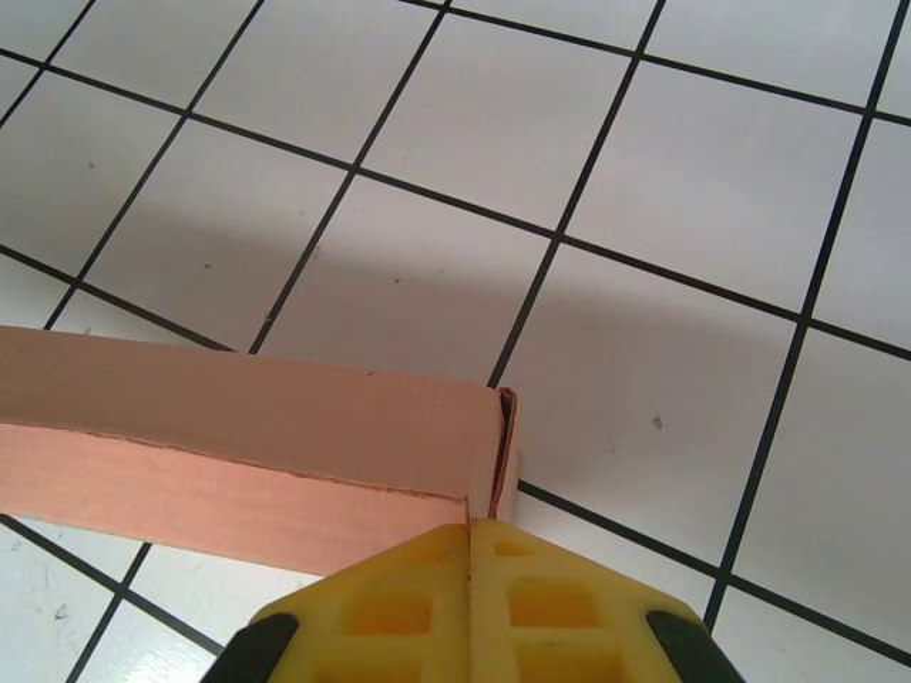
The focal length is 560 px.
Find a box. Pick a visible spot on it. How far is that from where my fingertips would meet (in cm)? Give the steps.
Where the fingertips would meet: at (467, 554), depth ≈ 9.3 cm
Box: at (308, 468), depth ≈ 9.9 cm
Ahead = object depth − fingertip depth = 9.9 − 9.3 = 0.6 cm
Right of the fingertips ≈ -2.8 cm
Down from the fingertips ≈ -1.3 cm
Distance = √(ahead² + right² + down²) = √(0.6² + (-2.8)² + (-1.3)²) = 3.1 cm
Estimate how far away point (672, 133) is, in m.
0.24
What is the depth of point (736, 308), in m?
0.22
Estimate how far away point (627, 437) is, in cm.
20.9
